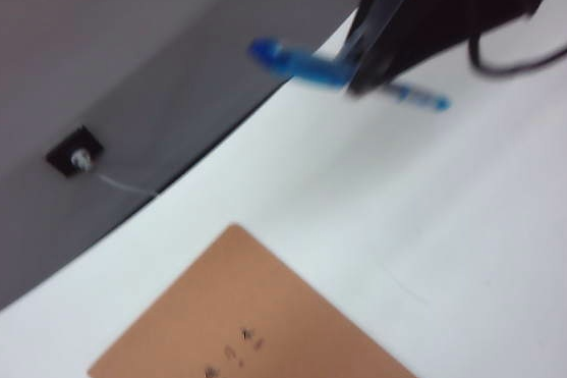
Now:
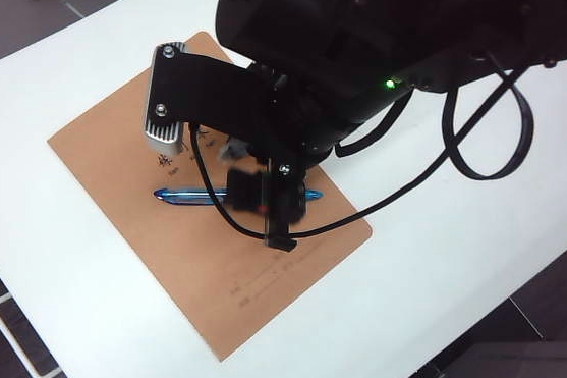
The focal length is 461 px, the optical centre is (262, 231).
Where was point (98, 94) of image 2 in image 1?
[133, 309]
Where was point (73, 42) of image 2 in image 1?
[103, 259]
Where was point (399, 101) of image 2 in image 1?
moved
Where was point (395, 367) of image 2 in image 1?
out of view
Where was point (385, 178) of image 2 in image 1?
[465, 351]
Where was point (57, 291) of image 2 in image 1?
out of view
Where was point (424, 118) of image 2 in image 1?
[494, 270]
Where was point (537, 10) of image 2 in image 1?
moved
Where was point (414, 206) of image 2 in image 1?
out of view
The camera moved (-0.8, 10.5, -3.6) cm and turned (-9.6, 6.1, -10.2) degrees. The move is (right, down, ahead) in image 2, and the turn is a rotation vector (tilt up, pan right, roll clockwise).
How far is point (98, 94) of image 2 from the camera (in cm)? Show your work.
In image 1: (133, 309)
Lens distortion: small
With the camera's turn undone = (133, 309) rotated by (9.6, -6.1, 10.2) degrees = (75, 204)
Parallax in y = 204 − 94 = 110 px
Pixels from centre = 204 − 231 = -27 px
Depth = (focal length × move down − pixels from centre × move ahead) / parallax = (461 × 10.5 − (-27) × (-3.6)) / 110 = (4840.5 − 97.2) / 110 = 4743.3 / 110 = 43.1 cm
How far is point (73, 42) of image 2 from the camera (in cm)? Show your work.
In image 1: (103, 259)
Lens distortion: small
With the camera's turn undone = (103, 259) rotated by (9.6, -6.1, 10.2) degrees = (49, 147)
Parallax in y = 147 − 42 = 105 px
Pixels from centre = 147 − 231 = -84 px
Depth = (focal length × move down − pixels from centre × move ahead) / parallax = (461 × 10.5 − (-84) × (-3.6)) / 105 = (4840.5 − 302.4) / 105 = 4538.1 / 105 = 43.2 cm
